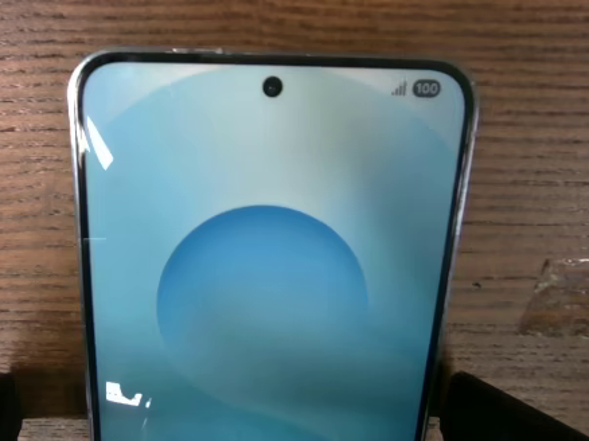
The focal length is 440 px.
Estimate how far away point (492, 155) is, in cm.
8.6
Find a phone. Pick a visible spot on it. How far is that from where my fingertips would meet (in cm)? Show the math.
Where the fingertips would meet: at (231, 397), depth ≈ 9.5 cm
Phone: at (272, 163), depth ≈ 8.2 cm
Ahead = object depth − fingertip depth = 8.2 − 9.5 = -1.3 cm
Right of the fingertips ≈ 0.8 cm
Down from the fingertips ≈ -4.9 cm
Straight-line distance = √(ahead² + right² + down²) = √((-1.3)² + 0.8² + (-4.9)²) = 5.1 cm
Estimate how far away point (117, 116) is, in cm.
8.0
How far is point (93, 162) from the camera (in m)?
0.082
